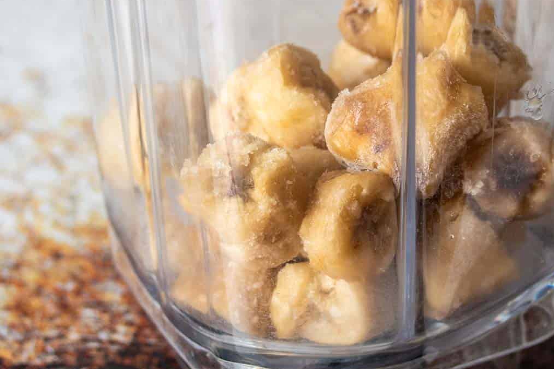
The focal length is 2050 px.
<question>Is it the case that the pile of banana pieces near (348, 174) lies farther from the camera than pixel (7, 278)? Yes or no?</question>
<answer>No.</answer>
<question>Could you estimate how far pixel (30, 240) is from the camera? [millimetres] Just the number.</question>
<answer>639</answer>
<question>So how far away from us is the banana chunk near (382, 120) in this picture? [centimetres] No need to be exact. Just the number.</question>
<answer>51</answer>
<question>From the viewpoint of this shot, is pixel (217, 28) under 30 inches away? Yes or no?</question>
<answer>Yes.</answer>
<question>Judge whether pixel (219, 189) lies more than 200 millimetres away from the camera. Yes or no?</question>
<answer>Yes.</answer>
